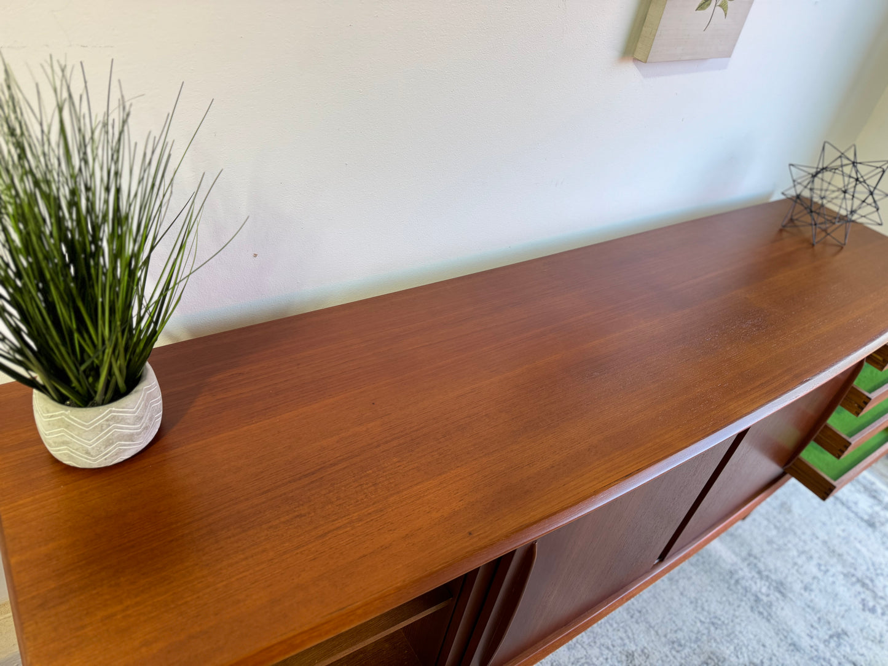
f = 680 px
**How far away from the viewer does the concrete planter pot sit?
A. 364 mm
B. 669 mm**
B

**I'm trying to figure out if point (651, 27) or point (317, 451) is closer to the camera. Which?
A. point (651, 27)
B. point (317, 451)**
B

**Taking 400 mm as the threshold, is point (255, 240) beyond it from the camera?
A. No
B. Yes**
B

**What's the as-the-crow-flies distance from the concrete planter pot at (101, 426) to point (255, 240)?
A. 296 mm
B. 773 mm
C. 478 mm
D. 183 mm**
A

